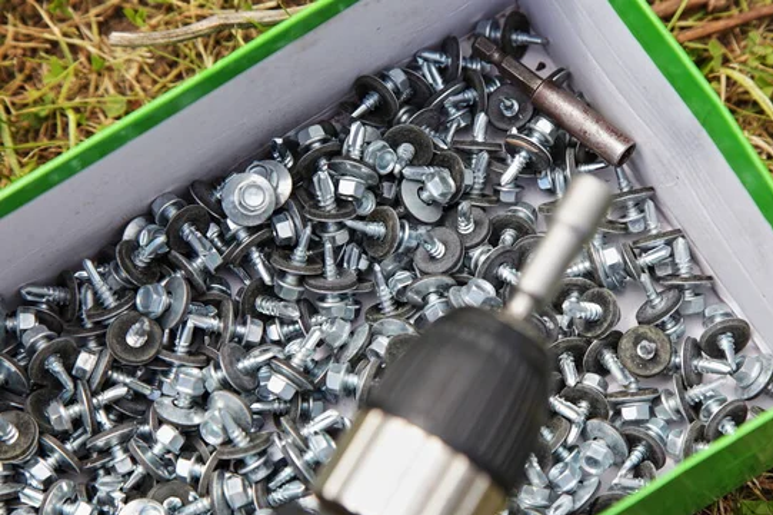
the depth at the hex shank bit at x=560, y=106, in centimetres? 48.4 centimetres
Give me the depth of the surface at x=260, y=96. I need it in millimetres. 471 millimetres
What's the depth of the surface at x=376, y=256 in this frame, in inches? 18.8 inches
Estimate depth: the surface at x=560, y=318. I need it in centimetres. 47.4 centimetres
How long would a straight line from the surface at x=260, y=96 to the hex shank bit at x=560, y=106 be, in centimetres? 9.3 centimetres
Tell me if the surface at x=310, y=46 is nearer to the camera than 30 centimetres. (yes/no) No
